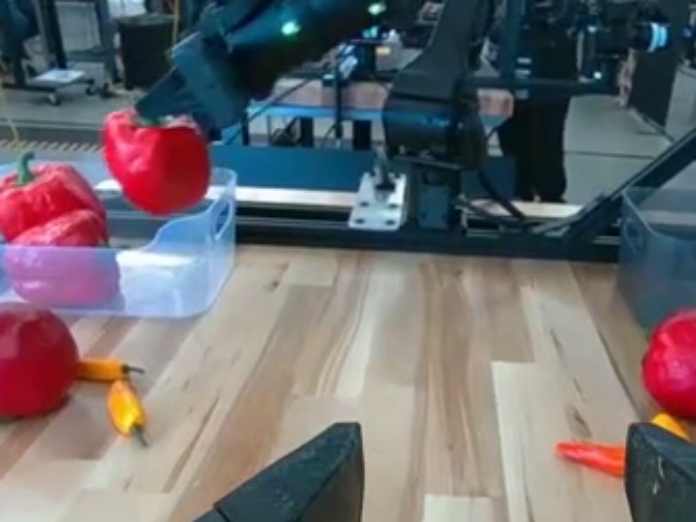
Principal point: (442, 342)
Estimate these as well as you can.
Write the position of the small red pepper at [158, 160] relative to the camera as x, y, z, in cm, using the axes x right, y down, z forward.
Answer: (-20.1, -12.9, 47.6)
